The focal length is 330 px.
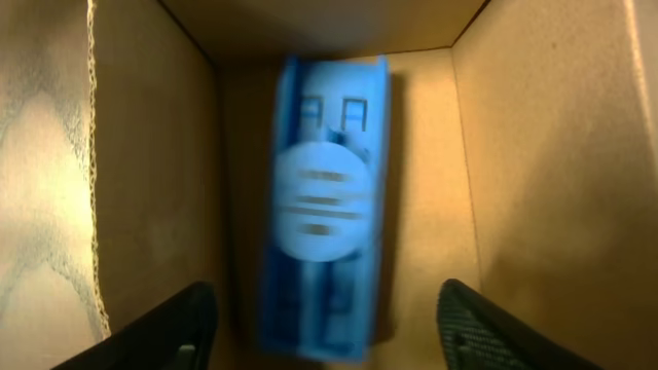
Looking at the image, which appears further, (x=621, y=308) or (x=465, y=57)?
(x=465, y=57)

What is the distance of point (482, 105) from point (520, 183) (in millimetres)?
44

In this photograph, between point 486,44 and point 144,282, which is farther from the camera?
point 486,44

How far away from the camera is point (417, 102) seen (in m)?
0.181

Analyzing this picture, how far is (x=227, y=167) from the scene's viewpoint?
0.181 m

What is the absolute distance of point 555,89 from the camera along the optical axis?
0.367 ft

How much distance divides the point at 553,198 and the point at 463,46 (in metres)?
0.092

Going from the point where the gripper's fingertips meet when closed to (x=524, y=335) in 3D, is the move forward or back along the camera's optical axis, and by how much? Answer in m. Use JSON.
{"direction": "back", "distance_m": 0.030}

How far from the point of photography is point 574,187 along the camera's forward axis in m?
0.108

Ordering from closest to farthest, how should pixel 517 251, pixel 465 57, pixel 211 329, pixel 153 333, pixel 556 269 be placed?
pixel 153 333, pixel 211 329, pixel 556 269, pixel 517 251, pixel 465 57

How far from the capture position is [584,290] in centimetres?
10.8

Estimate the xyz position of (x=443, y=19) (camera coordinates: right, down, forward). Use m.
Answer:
(0.054, -0.076, 0.152)

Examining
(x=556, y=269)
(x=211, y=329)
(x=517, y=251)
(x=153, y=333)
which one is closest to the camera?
(x=153, y=333)

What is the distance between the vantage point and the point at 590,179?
0.335 feet

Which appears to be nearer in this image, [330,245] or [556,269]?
[556,269]

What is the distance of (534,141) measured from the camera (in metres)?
0.125

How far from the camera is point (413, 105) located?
0.595 feet

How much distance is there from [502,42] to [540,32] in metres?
0.023

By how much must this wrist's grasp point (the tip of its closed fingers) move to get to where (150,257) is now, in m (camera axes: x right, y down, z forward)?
(-0.052, -0.013, 0.005)

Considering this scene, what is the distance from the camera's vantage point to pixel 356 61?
0.597ft

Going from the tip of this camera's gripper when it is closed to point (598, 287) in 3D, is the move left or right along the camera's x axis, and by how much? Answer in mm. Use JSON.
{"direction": "right", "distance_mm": 84}

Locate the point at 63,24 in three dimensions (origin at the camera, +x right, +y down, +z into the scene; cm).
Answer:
(-14.9, -9.1, 18.8)

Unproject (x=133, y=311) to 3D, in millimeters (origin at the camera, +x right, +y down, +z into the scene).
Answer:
(-52, 34, 89)

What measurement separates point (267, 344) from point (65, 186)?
5.57 inches

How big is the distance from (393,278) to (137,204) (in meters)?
0.129

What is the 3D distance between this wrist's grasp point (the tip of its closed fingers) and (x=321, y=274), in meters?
0.060

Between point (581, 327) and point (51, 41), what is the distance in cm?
28.4
